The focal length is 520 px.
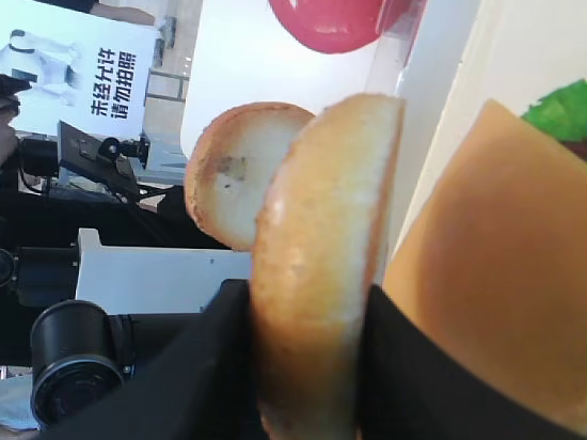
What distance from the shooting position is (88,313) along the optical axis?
1.431 feet

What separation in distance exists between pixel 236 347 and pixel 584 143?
11.6 cm

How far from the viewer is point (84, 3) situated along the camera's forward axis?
2.831 m

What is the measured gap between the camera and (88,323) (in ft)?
1.390

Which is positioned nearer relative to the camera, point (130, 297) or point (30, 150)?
point (130, 297)

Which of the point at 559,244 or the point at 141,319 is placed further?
the point at 141,319

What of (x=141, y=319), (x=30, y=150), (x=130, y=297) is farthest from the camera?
(x=30, y=150)

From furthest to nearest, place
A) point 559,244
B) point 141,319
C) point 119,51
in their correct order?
point 119,51
point 141,319
point 559,244

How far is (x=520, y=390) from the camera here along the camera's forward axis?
15.0 cm

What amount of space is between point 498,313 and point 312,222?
89 millimetres

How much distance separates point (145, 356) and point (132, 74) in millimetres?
2656

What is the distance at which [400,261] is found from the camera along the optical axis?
0.647ft

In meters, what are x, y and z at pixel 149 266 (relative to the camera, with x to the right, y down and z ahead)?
(-0.254, 0.082, 0.929)

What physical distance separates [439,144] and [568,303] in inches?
5.28

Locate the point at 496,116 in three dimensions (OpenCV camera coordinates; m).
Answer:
(0.065, -0.033, 0.166)

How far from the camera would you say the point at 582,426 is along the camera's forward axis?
13.4 centimetres

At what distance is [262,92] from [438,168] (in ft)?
0.789

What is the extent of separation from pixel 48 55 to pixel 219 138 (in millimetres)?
2725

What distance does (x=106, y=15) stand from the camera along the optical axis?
2.935 m

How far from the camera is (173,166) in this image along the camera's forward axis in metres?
1.216

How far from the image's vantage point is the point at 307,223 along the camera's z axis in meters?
0.097

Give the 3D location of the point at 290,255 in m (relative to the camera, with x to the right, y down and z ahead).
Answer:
(0.000, 0.007, 0.098)

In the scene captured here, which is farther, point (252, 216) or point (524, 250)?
point (252, 216)
